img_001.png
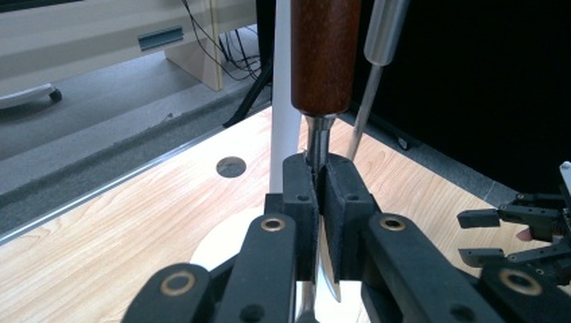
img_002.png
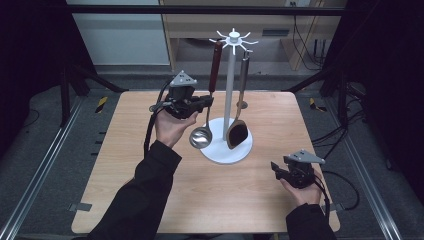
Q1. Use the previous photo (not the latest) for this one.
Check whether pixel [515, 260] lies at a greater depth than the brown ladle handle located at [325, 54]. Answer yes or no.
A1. yes

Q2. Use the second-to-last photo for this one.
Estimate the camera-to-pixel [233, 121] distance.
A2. 1480 mm

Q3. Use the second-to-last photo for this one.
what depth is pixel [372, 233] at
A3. 70 mm

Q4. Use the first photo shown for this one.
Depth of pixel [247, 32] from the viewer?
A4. 1822 mm

